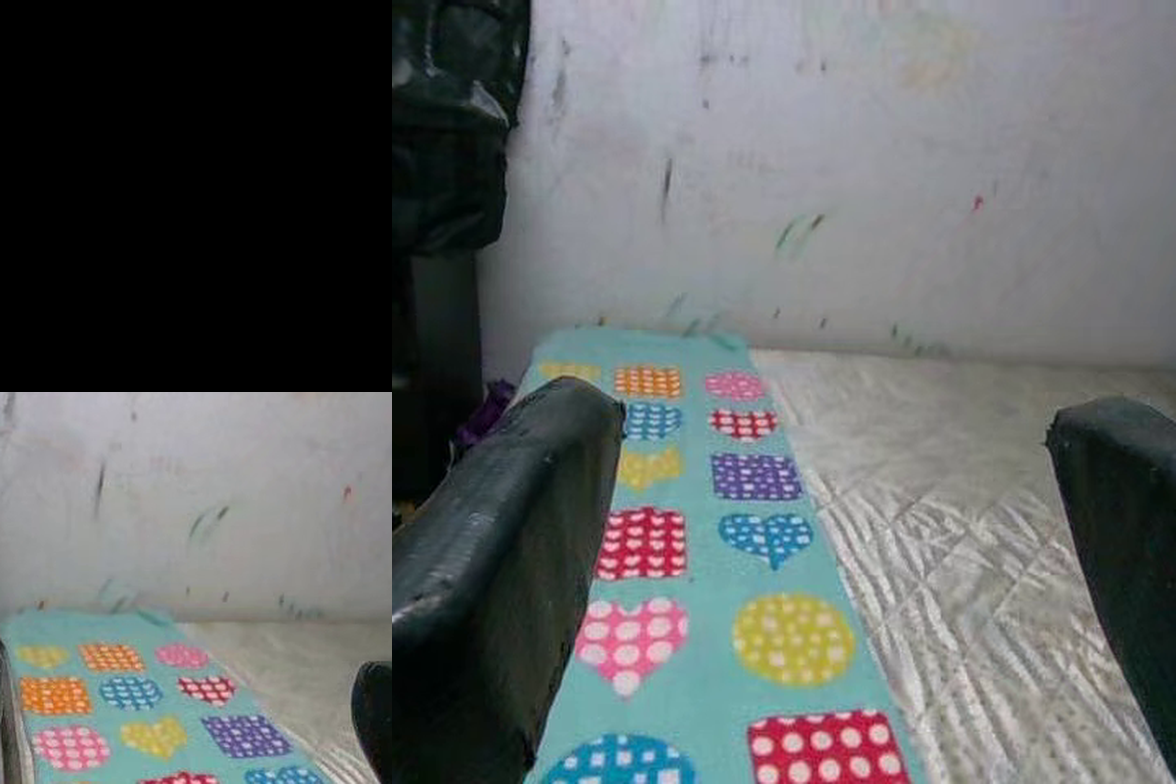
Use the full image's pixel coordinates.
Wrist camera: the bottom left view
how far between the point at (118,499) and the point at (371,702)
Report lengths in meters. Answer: Just about 1.337 m.
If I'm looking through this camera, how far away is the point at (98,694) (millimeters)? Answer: It's about 1007 mm away.
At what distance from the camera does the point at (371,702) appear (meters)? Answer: Roughly 0.097 m.
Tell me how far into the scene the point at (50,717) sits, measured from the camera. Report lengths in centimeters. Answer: Maybe 89.9 cm.
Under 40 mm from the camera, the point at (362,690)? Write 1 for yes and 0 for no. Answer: 0
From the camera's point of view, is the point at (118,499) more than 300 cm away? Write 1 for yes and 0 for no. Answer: 0
